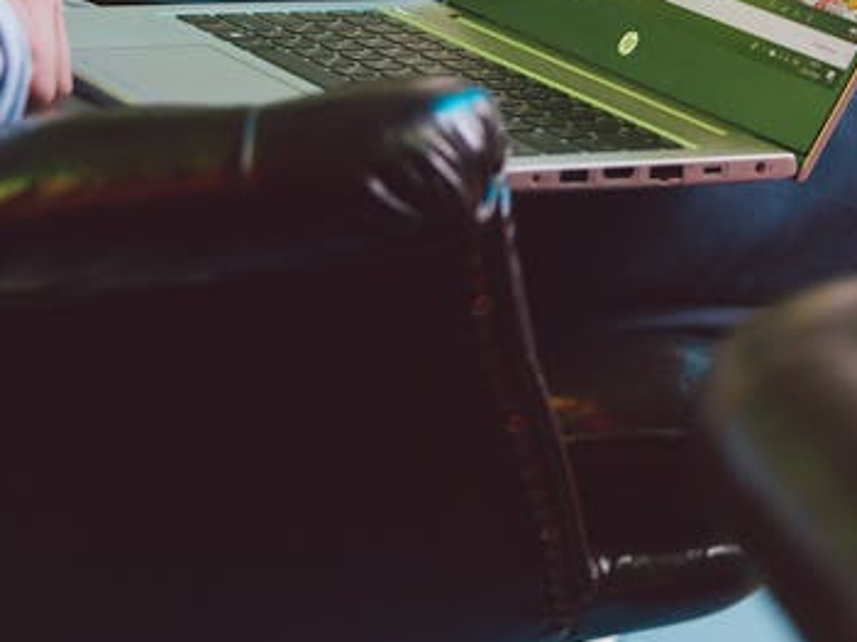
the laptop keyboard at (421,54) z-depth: 189 cm
